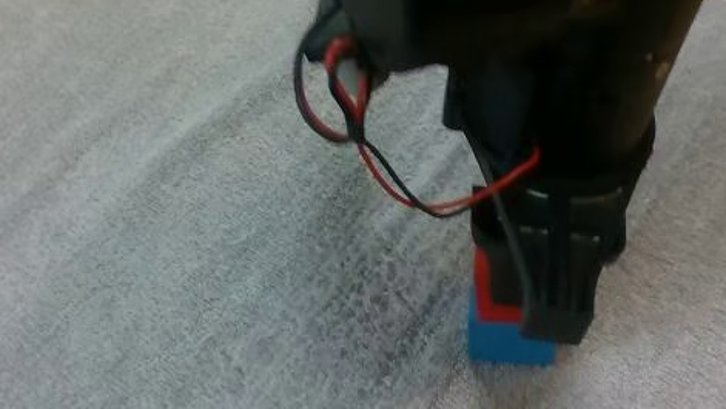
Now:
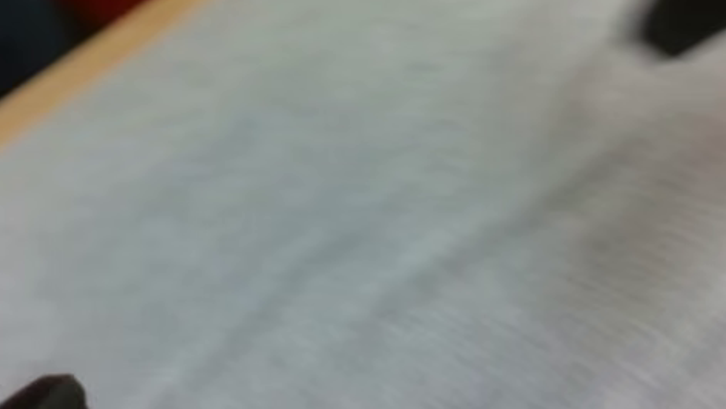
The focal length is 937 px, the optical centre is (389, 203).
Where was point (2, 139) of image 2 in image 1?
out of view
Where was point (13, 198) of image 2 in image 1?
out of view
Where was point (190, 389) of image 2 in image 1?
out of view
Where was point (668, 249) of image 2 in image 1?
hidden
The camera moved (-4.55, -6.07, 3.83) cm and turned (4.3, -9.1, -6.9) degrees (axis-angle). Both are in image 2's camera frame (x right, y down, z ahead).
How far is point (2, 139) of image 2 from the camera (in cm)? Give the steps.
Same point in image 1: out of view, so can't triangulate
Depth ≈ 69.3 cm
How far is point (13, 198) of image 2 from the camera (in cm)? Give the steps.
Same point in image 1: out of view, so can't triangulate
Depth ≈ 65.0 cm
